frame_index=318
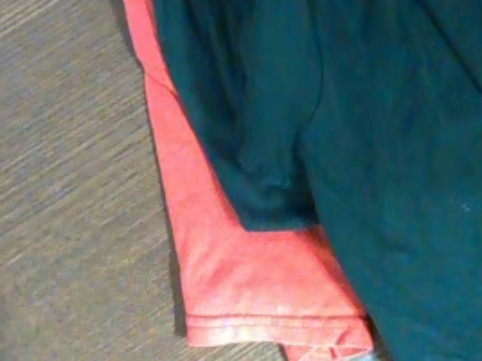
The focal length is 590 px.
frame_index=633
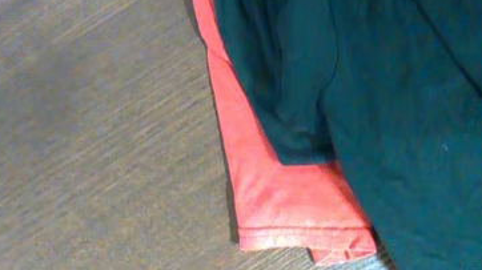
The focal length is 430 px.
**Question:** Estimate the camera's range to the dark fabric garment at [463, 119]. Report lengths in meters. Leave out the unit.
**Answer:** 0.276

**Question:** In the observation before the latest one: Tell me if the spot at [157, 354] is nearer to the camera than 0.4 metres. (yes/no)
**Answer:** yes

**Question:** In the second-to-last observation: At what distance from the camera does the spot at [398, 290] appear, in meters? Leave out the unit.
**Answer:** 0.284

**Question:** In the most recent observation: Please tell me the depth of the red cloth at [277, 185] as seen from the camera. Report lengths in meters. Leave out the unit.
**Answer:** 0.299

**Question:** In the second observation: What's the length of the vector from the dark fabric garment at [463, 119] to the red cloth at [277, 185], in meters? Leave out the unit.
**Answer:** 0.134

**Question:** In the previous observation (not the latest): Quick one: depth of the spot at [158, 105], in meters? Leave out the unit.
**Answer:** 0.316

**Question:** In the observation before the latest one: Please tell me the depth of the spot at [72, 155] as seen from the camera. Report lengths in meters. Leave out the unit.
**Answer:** 0.315

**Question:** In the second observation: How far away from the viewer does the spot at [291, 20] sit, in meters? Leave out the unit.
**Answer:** 0.275

